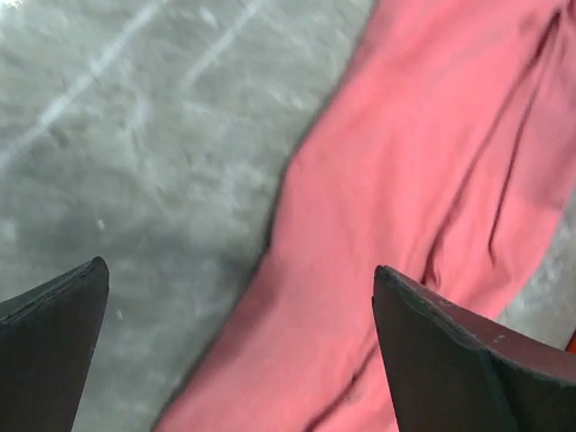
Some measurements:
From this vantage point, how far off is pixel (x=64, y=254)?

I'd estimate 185 millimetres.

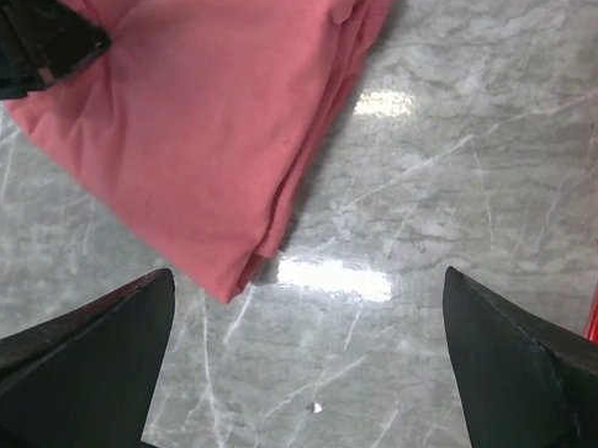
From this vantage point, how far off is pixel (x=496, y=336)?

I'd estimate 100 millimetres.

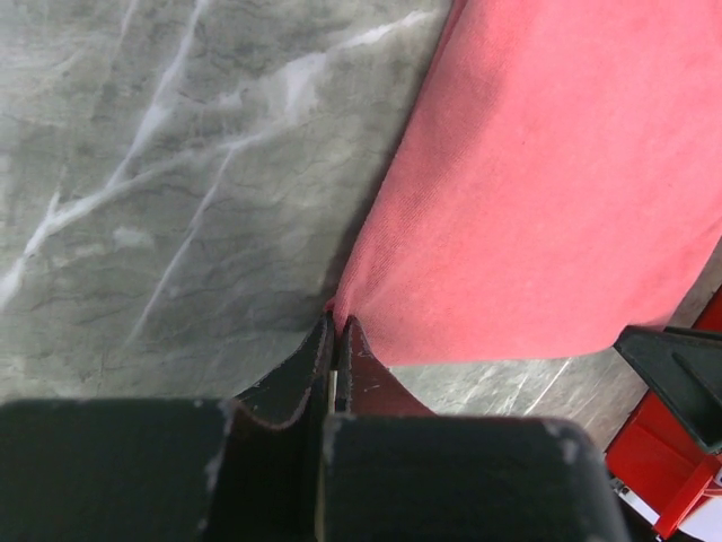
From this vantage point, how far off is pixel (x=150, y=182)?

I'd estimate 102 millimetres.

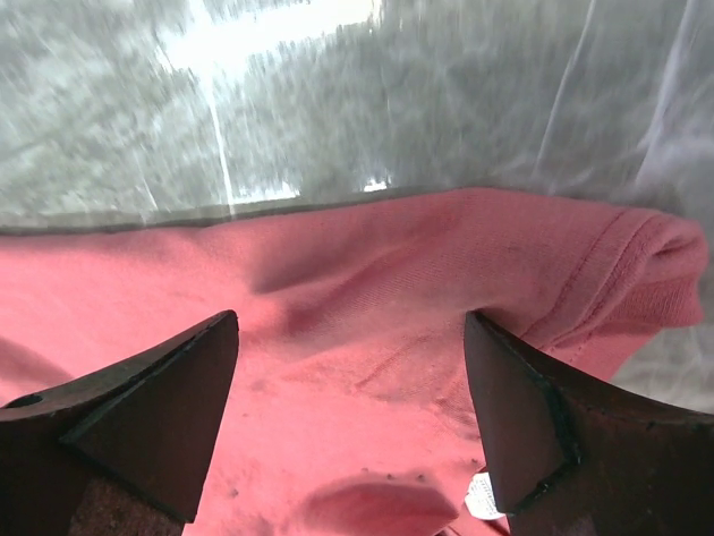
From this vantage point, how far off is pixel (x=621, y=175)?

I'd estimate 111 millimetres.

